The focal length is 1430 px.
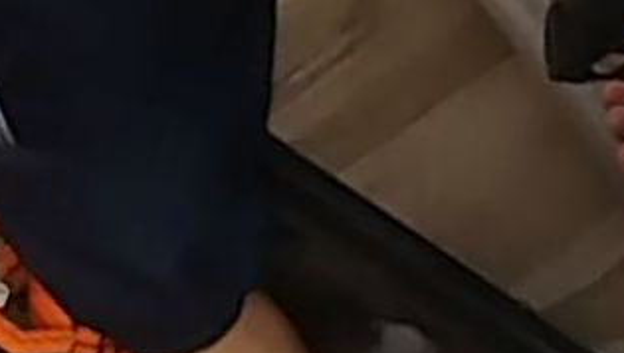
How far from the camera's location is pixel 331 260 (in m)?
0.579

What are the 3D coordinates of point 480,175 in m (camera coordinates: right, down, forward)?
(0.087, -0.001, 0.744)

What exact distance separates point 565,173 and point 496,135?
4.0 centimetres

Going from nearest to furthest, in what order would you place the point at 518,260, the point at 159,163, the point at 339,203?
the point at 159,163, the point at 339,203, the point at 518,260

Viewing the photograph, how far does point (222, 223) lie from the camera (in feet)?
1.645

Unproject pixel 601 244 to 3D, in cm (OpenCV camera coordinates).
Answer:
(14.7, 3.5, 73.9)

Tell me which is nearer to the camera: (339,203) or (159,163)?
(159,163)

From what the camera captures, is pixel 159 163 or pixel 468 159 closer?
pixel 159 163

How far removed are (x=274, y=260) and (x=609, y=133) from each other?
0.269 meters

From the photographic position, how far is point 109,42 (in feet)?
1.281

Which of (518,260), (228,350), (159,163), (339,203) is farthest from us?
(518,260)

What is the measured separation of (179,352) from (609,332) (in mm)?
260

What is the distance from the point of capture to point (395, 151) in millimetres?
764

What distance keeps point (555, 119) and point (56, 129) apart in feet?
1.200

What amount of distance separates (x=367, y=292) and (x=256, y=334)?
4.9 centimetres

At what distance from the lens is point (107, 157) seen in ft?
1.445

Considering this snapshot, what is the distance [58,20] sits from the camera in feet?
1.292

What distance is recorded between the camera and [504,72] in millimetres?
759

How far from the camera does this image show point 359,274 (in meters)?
0.584

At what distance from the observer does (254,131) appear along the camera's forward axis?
48.6 cm

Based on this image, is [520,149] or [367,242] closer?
[367,242]

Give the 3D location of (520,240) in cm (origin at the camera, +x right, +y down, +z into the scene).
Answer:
(10.6, 3.3, 73.5)
